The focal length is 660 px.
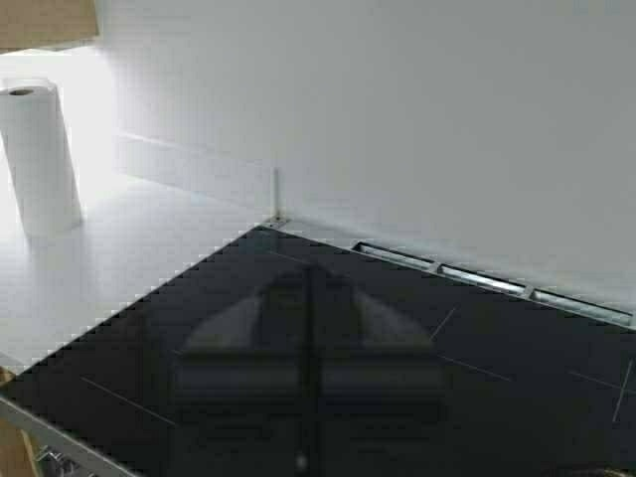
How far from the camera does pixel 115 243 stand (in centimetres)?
110.1

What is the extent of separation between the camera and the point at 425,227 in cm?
104.1

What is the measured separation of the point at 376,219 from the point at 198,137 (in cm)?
37.4

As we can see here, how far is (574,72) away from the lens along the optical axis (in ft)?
2.750

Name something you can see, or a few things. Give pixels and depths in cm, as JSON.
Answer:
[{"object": "paper towel roll", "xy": [40, 158], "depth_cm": 107.2}]

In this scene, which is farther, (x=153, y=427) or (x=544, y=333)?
(x=544, y=333)

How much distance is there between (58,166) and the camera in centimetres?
110.0

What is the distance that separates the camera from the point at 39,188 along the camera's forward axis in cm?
109.2

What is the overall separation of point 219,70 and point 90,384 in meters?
0.588

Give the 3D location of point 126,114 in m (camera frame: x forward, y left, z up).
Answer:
(1.278, 0.374, 0.285)

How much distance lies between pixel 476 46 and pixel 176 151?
1.998 ft

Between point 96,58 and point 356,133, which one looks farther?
point 96,58

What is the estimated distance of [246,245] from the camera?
1086 millimetres

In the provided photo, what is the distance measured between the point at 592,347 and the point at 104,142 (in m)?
0.996

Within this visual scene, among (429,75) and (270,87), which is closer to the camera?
(429,75)

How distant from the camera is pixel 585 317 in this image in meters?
0.905

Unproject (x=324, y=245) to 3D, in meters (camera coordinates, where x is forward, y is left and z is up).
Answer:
(1.086, -0.007, 0.025)

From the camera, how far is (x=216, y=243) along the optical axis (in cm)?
109.7
